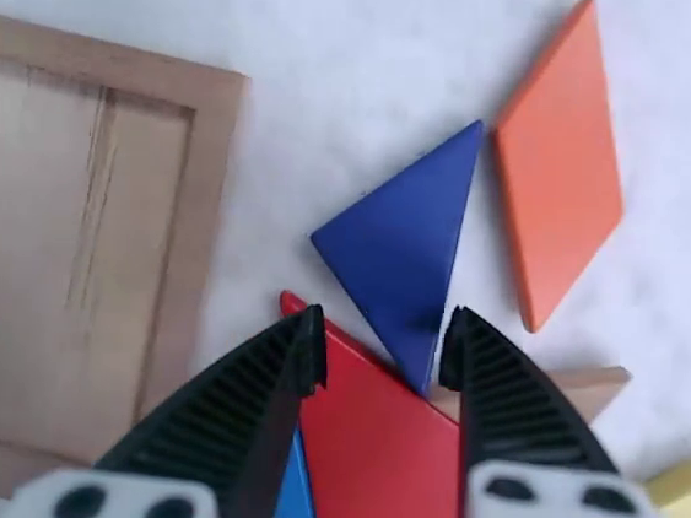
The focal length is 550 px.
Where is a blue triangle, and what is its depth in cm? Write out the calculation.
Pixel: (388, 249)
Opposite edges: (319, 229), (453, 258)
Span in pixels = sqrt((453 - 319)^2 + (258 - 229)^2) = 137 px
Physical span: about 3.1 cm
Depth = focal length * physical span / span in pixels = 550 * 3.1 / 137 = 12.4 cm
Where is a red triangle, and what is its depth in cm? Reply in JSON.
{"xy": [379, 446], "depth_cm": 13.6}
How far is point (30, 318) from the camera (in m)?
0.14
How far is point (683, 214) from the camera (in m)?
0.13
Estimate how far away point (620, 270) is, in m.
0.13
